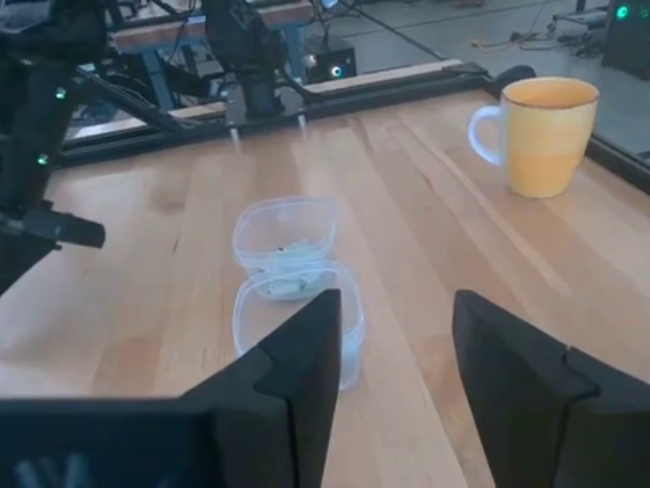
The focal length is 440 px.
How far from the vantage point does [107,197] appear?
61.3 centimetres

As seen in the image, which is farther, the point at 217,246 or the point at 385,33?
the point at 385,33

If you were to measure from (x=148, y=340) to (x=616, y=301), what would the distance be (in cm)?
38.1

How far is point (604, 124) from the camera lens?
2.761 m

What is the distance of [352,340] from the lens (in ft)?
0.878

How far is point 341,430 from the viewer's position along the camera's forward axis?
0.278m

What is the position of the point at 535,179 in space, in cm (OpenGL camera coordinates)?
(21.9, 6.7, -43.5)

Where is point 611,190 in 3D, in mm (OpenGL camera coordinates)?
(309, 58, -443)

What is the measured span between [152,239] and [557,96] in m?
0.466

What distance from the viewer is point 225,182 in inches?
23.56

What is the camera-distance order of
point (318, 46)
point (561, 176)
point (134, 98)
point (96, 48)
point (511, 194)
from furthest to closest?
point (318, 46) → point (134, 98) → point (511, 194) → point (561, 176) → point (96, 48)

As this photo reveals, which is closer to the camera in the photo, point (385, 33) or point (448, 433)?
point (448, 433)

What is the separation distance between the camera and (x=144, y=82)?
84.57 inches

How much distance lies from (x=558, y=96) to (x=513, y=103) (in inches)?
2.71

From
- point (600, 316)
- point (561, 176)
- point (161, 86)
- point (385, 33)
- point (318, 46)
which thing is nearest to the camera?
point (600, 316)

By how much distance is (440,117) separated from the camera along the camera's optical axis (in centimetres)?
67.5

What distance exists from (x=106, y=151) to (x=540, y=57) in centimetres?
442.0

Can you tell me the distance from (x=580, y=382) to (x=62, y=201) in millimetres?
697

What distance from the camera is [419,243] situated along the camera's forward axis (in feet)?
1.392

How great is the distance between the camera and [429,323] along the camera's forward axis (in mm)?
338

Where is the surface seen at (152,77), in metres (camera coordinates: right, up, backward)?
(-0.824, 0.797, -2.142)

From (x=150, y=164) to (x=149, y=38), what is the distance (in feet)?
5.351

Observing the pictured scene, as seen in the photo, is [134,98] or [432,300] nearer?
[432,300]
